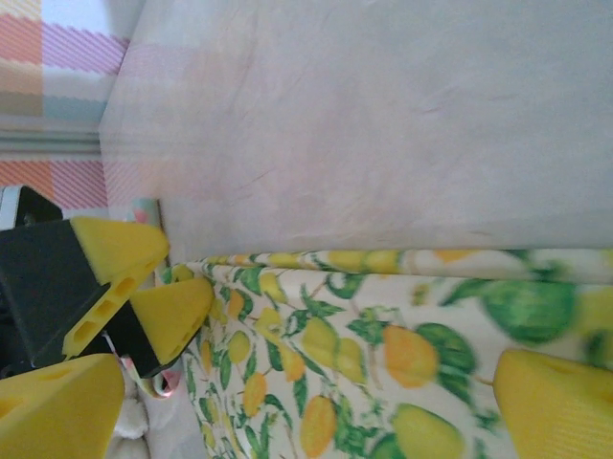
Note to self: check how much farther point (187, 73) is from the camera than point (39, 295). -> About 128 mm
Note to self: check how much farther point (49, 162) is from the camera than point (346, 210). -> About 500 mm
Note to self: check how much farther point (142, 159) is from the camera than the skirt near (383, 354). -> About 277 mm
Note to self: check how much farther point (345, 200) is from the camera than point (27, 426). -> About 84 mm
